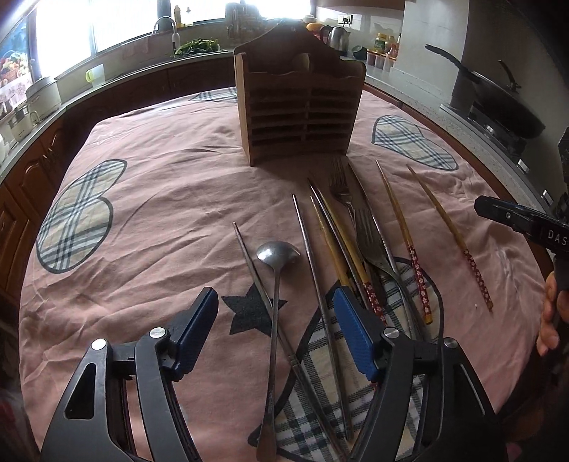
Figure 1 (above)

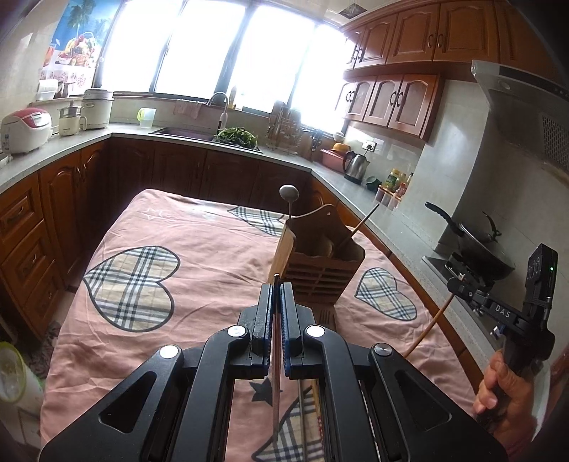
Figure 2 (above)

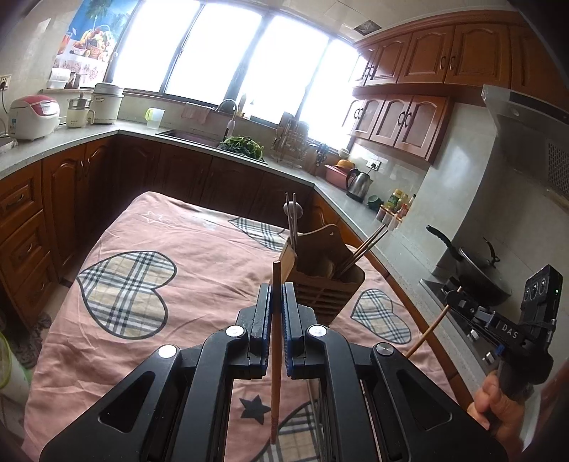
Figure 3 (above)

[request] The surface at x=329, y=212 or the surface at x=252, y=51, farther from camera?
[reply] surface at x=252, y=51
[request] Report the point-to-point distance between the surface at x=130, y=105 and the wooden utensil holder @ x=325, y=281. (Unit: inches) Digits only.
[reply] 83.1
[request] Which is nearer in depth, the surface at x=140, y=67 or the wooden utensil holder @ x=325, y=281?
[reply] wooden utensil holder @ x=325, y=281
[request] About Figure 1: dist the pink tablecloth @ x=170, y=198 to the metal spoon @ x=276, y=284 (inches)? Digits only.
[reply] 5.7
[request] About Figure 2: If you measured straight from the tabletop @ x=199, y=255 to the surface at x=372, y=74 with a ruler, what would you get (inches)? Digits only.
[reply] 66.8
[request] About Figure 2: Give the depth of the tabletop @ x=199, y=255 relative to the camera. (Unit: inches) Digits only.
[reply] 17.2
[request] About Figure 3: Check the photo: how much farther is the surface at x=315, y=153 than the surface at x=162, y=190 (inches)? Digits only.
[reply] 17.2
